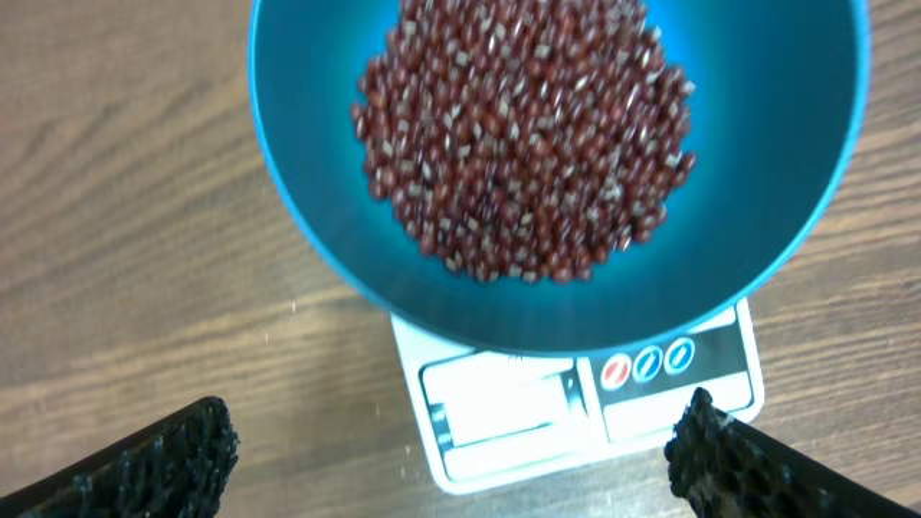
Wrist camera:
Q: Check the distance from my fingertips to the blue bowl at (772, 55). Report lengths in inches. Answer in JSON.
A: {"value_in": 6.0}
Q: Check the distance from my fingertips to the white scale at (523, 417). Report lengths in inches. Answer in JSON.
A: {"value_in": 4.8}
